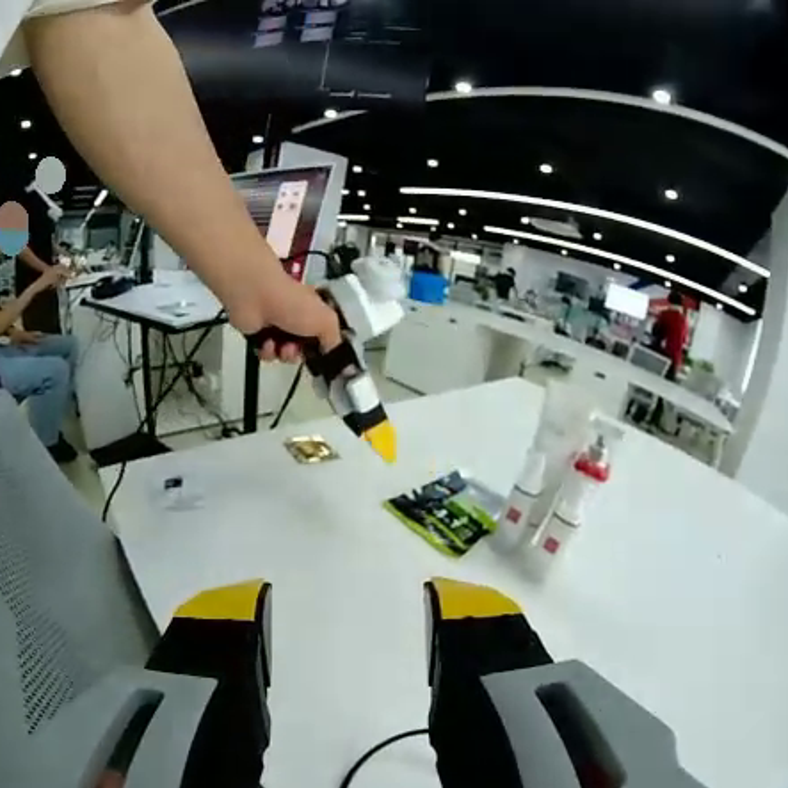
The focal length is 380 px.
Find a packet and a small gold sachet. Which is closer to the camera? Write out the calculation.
Packet: pixel (447, 507), depth ≈ 42.7 cm
Small gold sachet: pixel (306, 450), depth ≈ 51.4 cm
Depths: 42.7 < 51.4
Closer: packet
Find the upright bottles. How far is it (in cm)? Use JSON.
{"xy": [564, 518], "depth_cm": 29.4}
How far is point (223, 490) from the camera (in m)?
0.403
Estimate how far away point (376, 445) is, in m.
0.369
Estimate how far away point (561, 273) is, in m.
4.579
